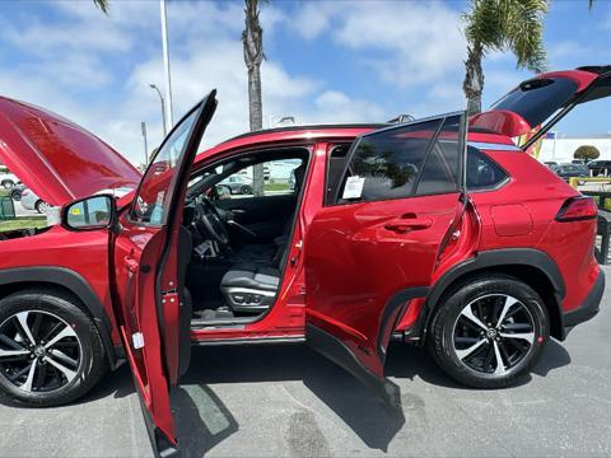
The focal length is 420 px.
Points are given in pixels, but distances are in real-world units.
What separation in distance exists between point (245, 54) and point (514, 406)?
9955mm

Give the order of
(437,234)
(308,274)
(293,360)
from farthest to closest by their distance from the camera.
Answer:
(293,360), (308,274), (437,234)

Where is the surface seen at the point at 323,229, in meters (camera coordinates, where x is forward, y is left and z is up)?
(2.42, -0.11, 0.00)

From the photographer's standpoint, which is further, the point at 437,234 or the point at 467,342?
the point at 467,342

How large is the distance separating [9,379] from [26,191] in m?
16.1

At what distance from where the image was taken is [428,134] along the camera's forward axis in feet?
7.78

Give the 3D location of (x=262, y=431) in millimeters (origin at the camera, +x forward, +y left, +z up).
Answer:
(2395, 246, -1167)

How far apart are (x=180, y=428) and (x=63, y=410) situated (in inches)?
32.5

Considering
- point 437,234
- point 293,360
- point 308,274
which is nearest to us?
point 437,234

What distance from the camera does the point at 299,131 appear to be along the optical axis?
2.81m

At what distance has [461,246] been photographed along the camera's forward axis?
261 centimetres

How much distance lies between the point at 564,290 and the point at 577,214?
0.50 m

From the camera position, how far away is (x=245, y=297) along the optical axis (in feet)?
9.60

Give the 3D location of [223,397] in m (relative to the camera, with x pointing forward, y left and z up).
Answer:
(2.75, 0.54, -1.12)

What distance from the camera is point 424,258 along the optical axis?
208cm

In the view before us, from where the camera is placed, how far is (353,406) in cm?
263

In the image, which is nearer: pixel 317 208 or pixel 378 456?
pixel 378 456

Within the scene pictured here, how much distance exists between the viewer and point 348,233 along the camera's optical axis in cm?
231

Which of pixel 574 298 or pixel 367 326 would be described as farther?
pixel 574 298

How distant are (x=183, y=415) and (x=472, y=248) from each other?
2054 millimetres

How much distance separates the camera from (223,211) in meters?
4.48

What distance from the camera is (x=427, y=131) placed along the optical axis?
2377mm

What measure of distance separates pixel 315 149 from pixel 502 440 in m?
2.03
